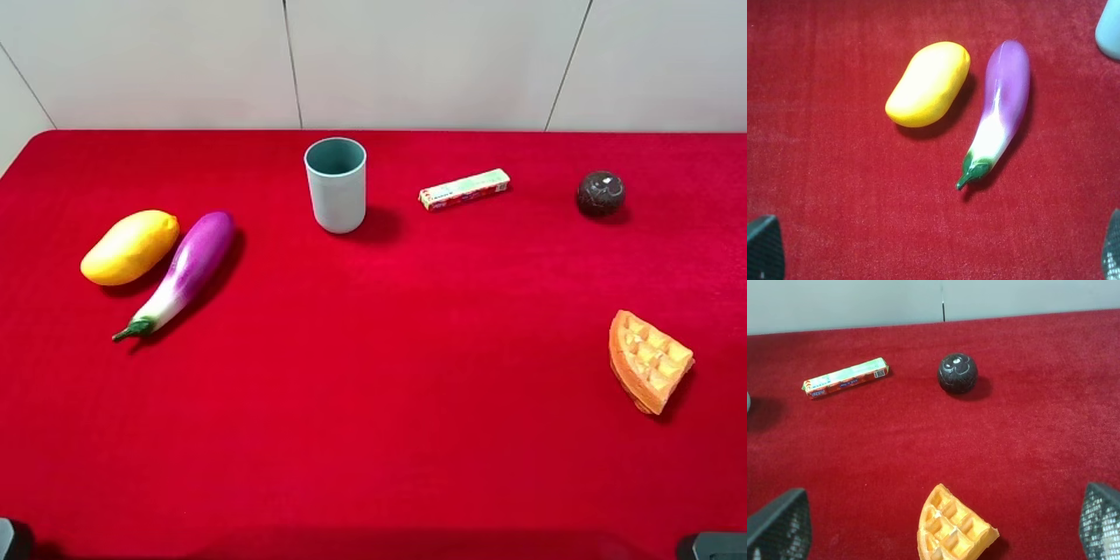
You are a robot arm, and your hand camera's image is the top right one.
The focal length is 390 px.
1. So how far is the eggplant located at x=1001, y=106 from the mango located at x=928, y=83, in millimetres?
79 millimetres.
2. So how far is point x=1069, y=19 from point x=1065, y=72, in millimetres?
98 millimetres.
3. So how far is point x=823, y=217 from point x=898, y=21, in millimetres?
285 millimetres.
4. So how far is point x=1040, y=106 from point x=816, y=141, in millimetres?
259 millimetres.
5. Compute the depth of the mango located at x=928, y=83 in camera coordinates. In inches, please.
16.2 inches.
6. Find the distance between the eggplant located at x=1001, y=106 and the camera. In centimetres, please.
41.1 centimetres.
